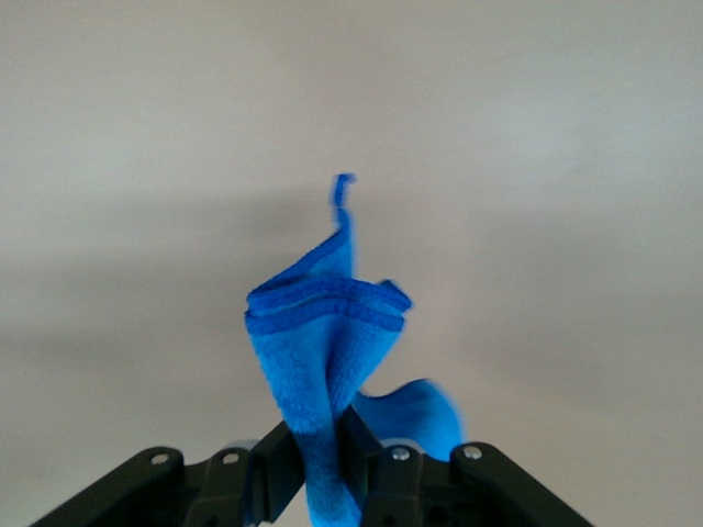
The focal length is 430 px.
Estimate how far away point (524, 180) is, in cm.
37.0
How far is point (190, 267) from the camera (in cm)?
43.6
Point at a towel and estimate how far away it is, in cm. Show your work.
Pixel: (323, 326)
Opposite edges: (269, 383), (401, 328)
Span in the image = √((401 - 269)² + (383 - 328)²) = 143 px
Physical span ≈ 4.3 cm
Distance = focal length · physical span / span in the image = 430 · 4.3 / 143 = 12.9 cm
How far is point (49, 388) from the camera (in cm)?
49.7
